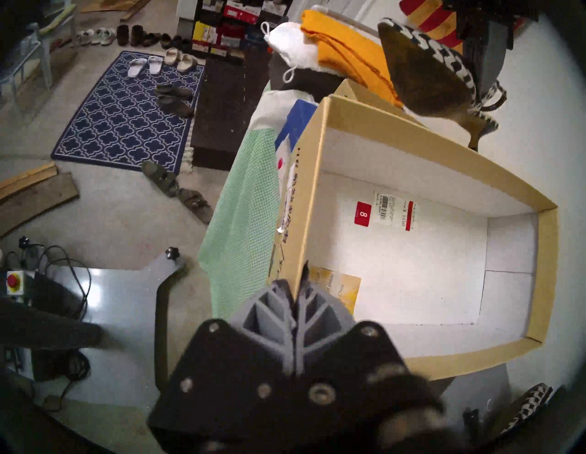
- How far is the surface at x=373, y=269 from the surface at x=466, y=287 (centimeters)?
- 14.6 centimeters.
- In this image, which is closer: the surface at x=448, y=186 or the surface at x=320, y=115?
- The surface at x=320, y=115.
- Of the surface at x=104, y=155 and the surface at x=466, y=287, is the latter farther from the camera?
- No.
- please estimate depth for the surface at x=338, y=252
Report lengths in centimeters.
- 22.0 centimeters.
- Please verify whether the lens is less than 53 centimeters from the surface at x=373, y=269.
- Yes.
